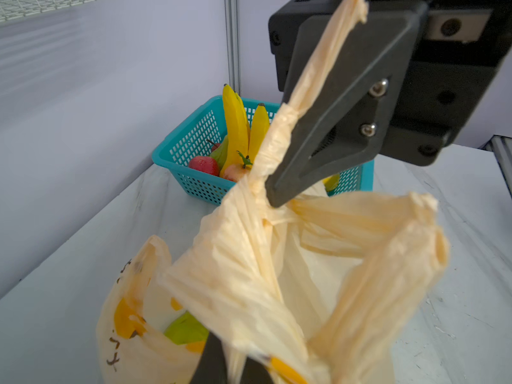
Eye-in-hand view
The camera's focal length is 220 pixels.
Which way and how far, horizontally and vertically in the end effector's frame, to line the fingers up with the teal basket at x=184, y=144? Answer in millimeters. 96 mm left, 36 mm down
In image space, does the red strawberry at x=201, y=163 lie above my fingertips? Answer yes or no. yes
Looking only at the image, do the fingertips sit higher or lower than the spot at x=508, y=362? higher
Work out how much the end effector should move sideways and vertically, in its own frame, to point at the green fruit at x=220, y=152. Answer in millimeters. 21 mm left, 49 mm down
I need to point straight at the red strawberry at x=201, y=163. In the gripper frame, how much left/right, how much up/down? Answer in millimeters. 54 mm left, 51 mm down
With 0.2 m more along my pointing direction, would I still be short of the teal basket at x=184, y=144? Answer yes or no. yes
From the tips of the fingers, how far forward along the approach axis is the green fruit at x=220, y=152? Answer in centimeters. ~36.7 cm
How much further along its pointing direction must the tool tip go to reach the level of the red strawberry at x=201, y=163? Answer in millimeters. ~315 mm
